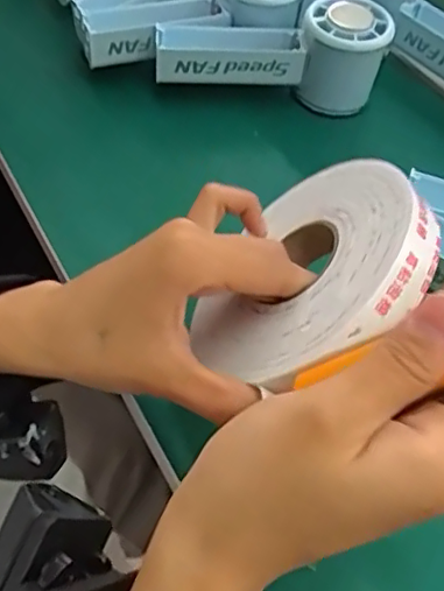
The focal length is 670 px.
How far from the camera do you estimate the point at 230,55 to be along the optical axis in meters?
0.424

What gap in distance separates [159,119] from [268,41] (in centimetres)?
8.9

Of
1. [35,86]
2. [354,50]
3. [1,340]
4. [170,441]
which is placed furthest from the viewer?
[35,86]

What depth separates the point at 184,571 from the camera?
0.193 meters

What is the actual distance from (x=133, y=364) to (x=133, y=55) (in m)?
0.267

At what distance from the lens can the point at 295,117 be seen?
1.481ft

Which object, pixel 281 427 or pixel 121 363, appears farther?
pixel 121 363

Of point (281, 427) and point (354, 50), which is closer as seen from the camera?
point (281, 427)

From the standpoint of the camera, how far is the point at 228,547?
7.42 inches

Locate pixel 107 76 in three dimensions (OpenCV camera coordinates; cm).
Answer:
(-7.9, -15.2, 45.3)

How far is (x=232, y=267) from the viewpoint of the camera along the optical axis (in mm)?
249

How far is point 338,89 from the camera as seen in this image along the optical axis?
435 mm

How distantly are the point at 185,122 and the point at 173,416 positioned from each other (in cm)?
21.4

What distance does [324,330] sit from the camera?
0.237 metres

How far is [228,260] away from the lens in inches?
9.85

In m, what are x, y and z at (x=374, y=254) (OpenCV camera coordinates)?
(0.056, -0.015, 0.244)

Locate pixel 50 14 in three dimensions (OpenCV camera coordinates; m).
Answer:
(-0.128, -0.210, 0.486)

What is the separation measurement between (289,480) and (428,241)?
106 mm

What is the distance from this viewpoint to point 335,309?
0.239m

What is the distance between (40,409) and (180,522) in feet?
0.389

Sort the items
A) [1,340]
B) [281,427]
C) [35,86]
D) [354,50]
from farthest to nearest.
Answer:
[35,86] > [354,50] > [1,340] > [281,427]

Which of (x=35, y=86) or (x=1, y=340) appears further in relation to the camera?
(x=35, y=86)

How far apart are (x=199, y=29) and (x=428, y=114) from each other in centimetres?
17.1
